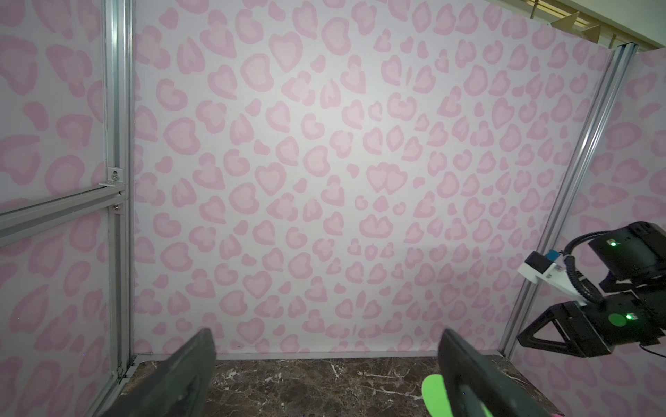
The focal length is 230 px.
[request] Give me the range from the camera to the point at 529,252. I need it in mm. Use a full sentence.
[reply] From where the picture was taken, the point at 529,252 is about 781 millimetres away.
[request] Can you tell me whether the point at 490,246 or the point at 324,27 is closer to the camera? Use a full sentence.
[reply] Comparing how far the point at 490,246 and the point at 324,27 are from the camera, the nearer is the point at 324,27.
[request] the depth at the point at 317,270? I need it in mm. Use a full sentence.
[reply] In camera coordinates, the point at 317,270 has a depth of 644 millimetres.
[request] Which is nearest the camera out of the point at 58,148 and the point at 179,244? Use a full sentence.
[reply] Looking at the point at 58,148 and the point at 179,244, the camera sits closer to the point at 58,148.
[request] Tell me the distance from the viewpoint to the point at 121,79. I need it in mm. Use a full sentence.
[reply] The point at 121,79 is at a depth of 432 millimetres.
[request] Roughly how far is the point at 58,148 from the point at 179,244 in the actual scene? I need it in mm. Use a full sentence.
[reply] The distance from the point at 58,148 to the point at 179,244 is 263 millimetres.
